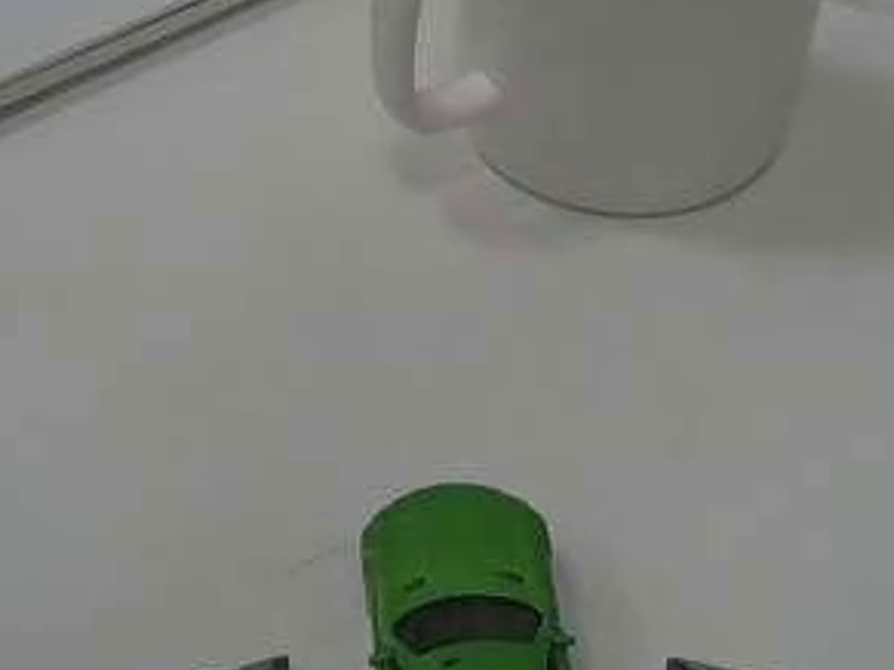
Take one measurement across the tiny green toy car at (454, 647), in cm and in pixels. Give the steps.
True span ≈ 3.6 cm
Edges: (372, 653), (568, 639)
Span in the image = sqrt((568 - 372)^2 + (653 - 639)^2) = 196 px
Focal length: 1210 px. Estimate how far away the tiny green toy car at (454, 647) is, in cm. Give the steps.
Distance = focal length * true span / span in the image = 1210 * 3.6 / 196 = 22.2 cm
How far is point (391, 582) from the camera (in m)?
0.229
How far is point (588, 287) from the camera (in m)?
0.299
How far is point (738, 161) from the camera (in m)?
0.308
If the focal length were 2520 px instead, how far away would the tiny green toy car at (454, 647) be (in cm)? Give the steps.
Distance = focal length * true span / span in the image = 2520 * 3.6 / 196 = 46.3 cm
